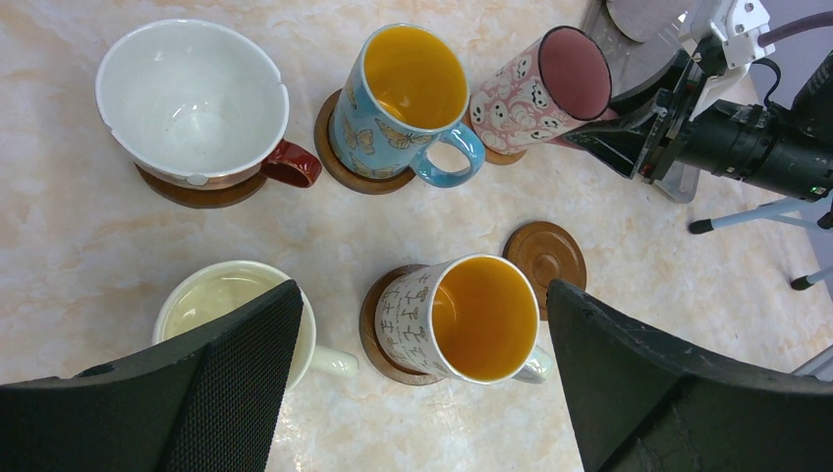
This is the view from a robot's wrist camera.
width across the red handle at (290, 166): 4 centimetres.
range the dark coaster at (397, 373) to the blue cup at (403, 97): 24 centimetres.
